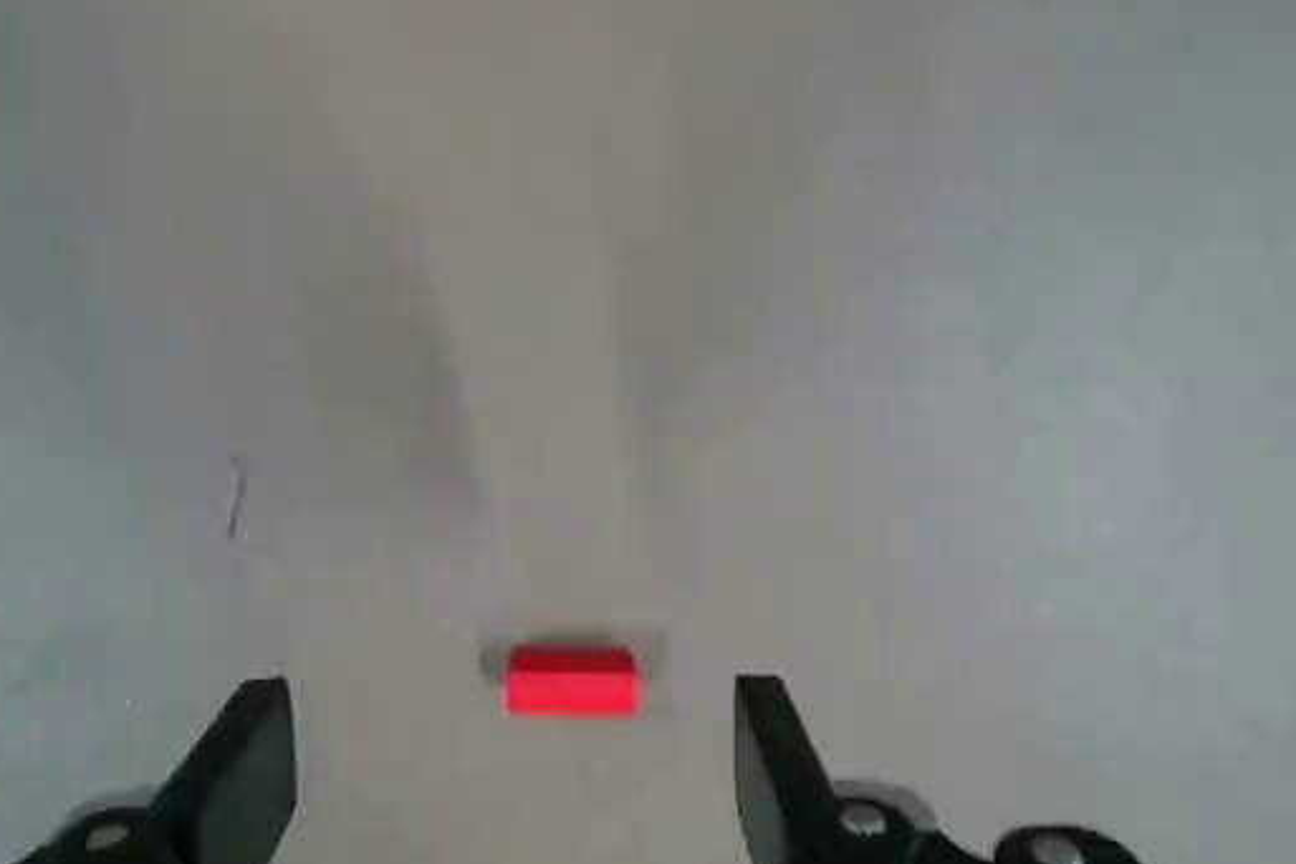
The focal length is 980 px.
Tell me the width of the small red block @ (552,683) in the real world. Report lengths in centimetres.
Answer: 1.6 centimetres.
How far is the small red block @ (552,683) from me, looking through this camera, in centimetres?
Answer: 23.5 centimetres.
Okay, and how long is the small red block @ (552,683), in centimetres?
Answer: 3.2 centimetres.
